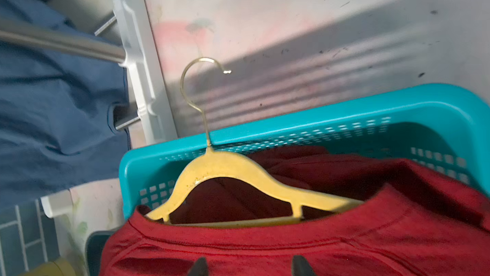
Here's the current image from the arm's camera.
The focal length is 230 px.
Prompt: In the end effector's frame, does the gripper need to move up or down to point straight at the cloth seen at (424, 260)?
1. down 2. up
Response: 1

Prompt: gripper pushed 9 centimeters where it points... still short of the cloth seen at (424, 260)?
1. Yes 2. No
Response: 2

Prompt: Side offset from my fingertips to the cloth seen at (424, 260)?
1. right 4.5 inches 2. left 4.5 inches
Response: 1

